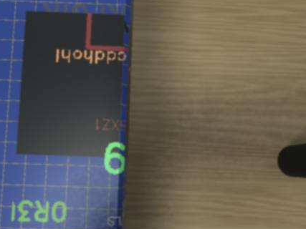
Does pixel (61, 161) fall at a range of less than 100 millimeters from the camera?
Answer:
no
Does pixel (284, 208) fall at a range of less than 400 millimeters from the camera?
Answer:
no
Does pixel (234, 121) fall at a range of less than 680 millimeters from the camera?
Answer:
no
